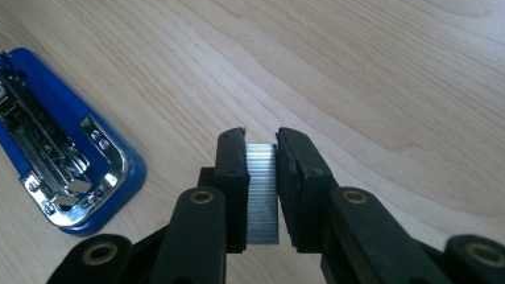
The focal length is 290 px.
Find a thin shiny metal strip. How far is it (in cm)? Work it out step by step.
Position in the image: (263, 234)
Opposite edges: (262, 144), (262, 243)
Apparent size = 243 - 144 = 99 px
Physical size ~ 3.2 cm
Depth = focal length * physical size / apparent size = 290 * 3.2 / 99 = 9.4 cm
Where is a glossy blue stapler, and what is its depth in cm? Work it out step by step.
Position in the image: (81, 168)
Opposite edges: (3, 145), (64, 83)
Apparent size = sqrt((64 - 3)**2 + (145 - 83)**2) = 87 px
Physical size ~ 5.0 cm
Depth = focal length * physical size / apparent size = 290 * 5.0 / 87 = 16.7 cm
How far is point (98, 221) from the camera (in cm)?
15.6
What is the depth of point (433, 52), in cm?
16.9
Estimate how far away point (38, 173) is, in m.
0.15
